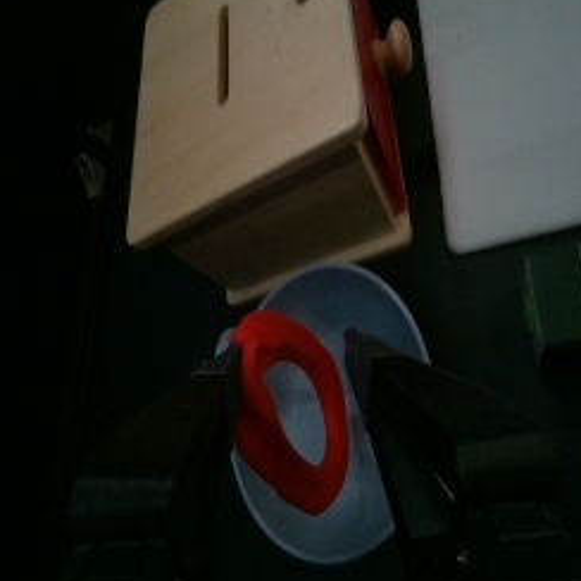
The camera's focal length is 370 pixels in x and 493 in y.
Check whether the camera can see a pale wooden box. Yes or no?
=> Yes.
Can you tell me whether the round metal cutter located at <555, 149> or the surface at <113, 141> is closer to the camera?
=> No round metal cutter in view, so I can't say.
